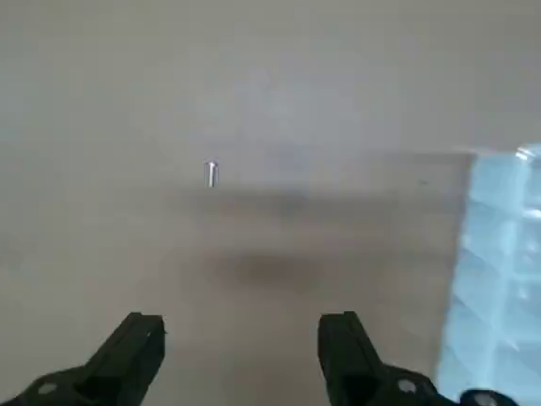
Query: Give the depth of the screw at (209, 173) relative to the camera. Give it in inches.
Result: The camera is 16.3 inches from the screw at (209, 173).
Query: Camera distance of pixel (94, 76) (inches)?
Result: I'd estimate 15.8 inches.
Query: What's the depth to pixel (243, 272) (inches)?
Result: I'd say 16.8 inches.
